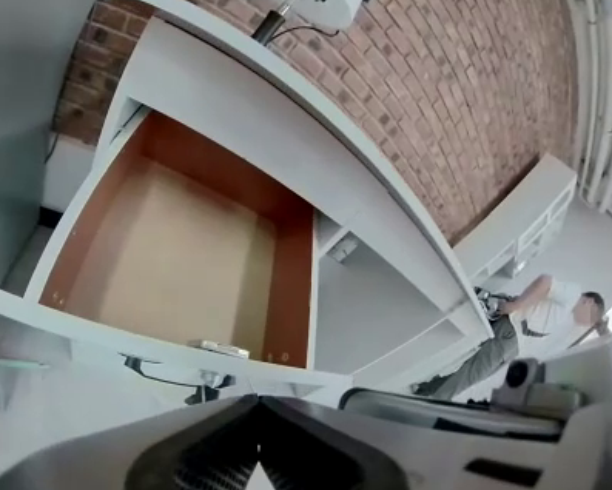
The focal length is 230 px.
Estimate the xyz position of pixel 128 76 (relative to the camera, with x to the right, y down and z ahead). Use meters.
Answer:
(-0.153, -0.168, 0.158)

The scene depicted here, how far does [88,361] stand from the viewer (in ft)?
1.273

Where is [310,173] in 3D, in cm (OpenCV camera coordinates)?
(0.7, -8.5, 27.9)

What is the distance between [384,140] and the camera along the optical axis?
965 mm

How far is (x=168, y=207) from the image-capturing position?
30.8cm

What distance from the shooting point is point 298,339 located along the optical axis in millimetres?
288

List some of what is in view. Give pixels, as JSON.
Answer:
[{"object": "dark handle", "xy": [148, 375]}]

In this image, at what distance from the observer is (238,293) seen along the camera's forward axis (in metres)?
0.337

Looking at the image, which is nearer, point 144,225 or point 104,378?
point 144,225

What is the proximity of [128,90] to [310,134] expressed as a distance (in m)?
0.190

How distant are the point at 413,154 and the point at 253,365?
1.176 metres

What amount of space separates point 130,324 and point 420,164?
1276mm

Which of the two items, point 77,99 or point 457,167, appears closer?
point 77,99

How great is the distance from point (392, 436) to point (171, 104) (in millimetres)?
285

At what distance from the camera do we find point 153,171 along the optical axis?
309mm

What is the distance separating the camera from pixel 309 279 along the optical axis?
32.5 cm

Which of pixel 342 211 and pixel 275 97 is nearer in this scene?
pixel 275 97

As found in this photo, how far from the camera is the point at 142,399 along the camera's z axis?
0.451 metres
